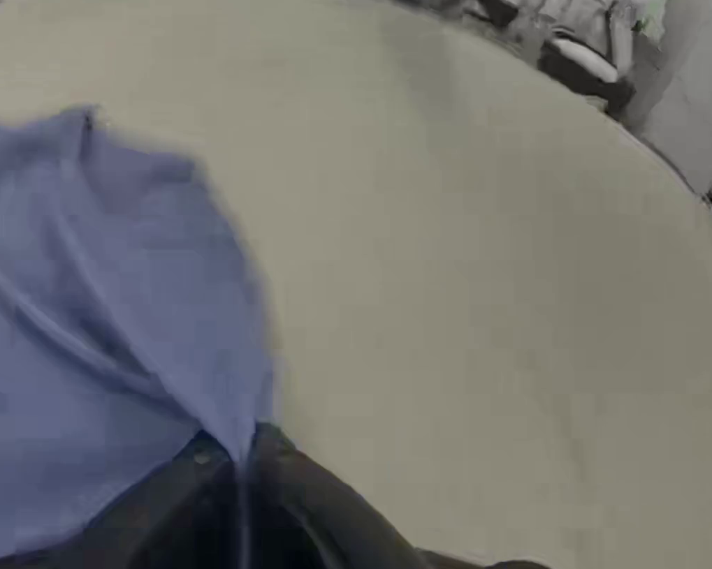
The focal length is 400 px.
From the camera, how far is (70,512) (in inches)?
4.71

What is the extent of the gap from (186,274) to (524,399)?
240 millimetres

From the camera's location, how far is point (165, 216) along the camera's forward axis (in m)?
0.210

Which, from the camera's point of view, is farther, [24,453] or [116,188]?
[116,188]

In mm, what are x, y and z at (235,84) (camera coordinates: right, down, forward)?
(-110, -199, 347)

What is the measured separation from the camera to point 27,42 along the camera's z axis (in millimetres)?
293

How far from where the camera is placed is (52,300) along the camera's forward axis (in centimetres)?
15.8

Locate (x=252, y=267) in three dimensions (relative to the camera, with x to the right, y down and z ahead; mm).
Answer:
(-63, -10, 237)

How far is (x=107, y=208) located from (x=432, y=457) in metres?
0.243

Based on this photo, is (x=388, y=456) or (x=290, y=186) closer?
(x=388, y=456)

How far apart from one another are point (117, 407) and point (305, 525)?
124 mm

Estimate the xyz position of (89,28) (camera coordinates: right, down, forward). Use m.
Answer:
(-0.305, -0.321, 0.339)

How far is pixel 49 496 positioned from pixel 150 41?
0.454m

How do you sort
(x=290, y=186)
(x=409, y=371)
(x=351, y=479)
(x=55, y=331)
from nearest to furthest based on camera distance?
(x=55, y=331) < (x=351, y=479) < (x=409, y=371) < (x=290, y=186)

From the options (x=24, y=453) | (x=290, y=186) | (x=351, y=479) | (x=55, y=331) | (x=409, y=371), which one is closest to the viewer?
(x=24, y=453)

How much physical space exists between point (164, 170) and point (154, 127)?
0.082 meters

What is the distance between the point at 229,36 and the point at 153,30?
95 mm

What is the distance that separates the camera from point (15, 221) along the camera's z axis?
169 mm

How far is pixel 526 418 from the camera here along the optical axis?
0.261m

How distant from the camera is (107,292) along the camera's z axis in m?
0.165

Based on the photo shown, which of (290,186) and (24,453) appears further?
(290,186)

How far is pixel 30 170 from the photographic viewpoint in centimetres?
18.8

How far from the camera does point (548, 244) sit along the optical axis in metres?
0.382
